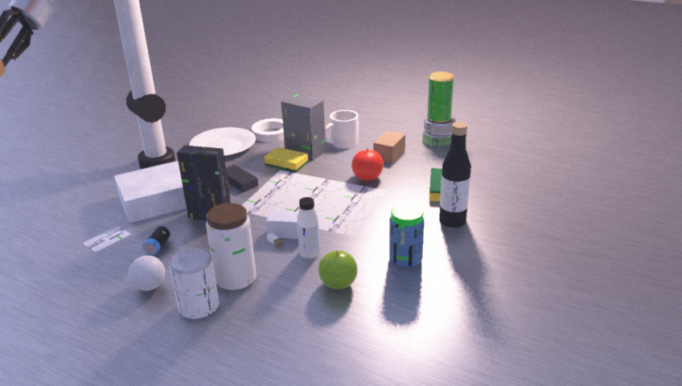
Range to the ball near (146, 273)?
A. 5.6 feet
B. 8.4 feet
C. 3.7 feet

C.

How far is the can near (440, 96) from where the picture was taken?
A. 2.6 feet
B. 5.3 feet

B.

Work out how far the box near (203, 179) is from the camera's viewpoint.
A. 2.1 feet
B. 4.4 feet

B.

Who's farther from the camera here, the point at (250, 208) or the point at (94, 152)?
A. the point at (94, 152)
B. the point at (250, 208)

A.

